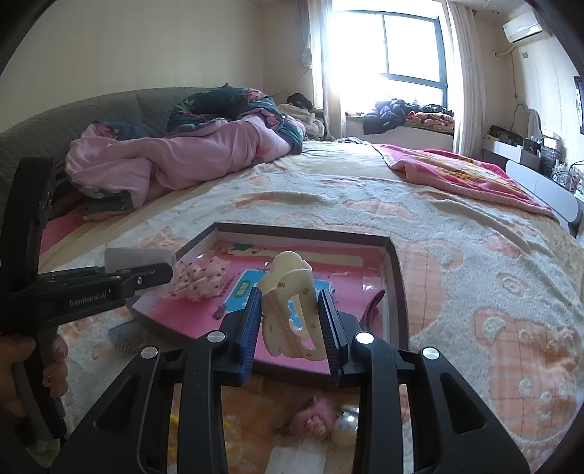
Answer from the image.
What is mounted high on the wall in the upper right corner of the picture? It is a white wall-mounted air conditioning unit.
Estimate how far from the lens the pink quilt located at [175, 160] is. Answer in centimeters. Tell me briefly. It's about 66.7 centimetres away.
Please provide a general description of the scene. The photo shows a bedroom with a patterned bedspread on which a shallow, dark-rimmed container with a pink interior and several small items rests. Black gripper parts appear in the foreground, while bedding and clothing are heaped farther back. A bright window with pale curtains stands in the background.
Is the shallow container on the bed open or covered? Open at the top
